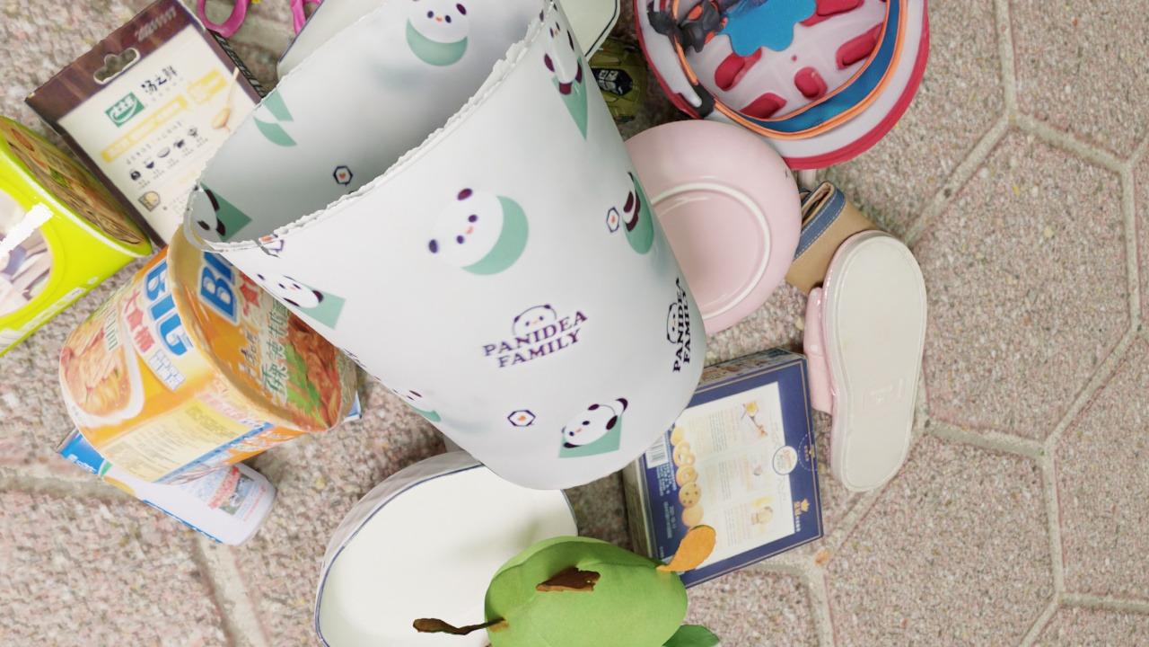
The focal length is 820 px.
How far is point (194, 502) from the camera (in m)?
0.534
